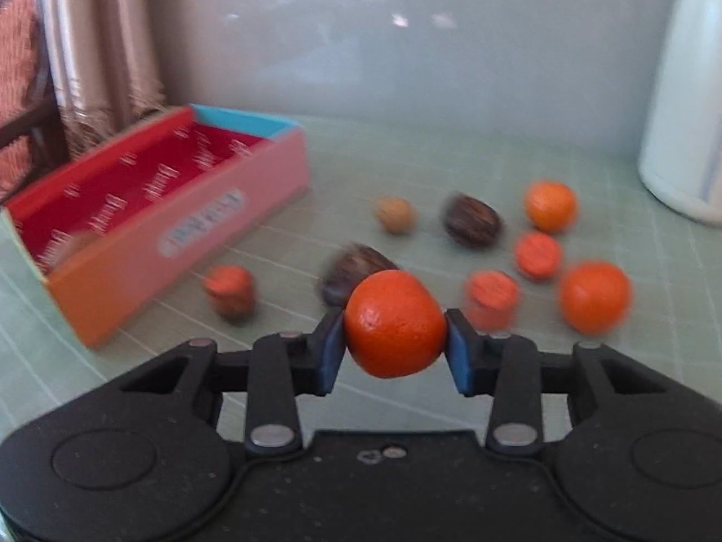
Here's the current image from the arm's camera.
**Question:** If a laser pointer held at the white jug put its dot on the tangerine located at (393, 322), in which direction across the image was it shining, left or right?
**Answer:** Left

**Question:** Which edge of the photo, left or right, is the white jug nearer to?
**Answer:** Right

**Question:** Working up from the photo's lower edge, would the tangerine located at (393, 322) be met later than the white jug?
**Answer:** No

**Question:** If this scene were split into depth-ordered layers for compositing, would the layer for the white jug sit below the layer for the tangerine located at (393, 322)?
**Answer:** Yes

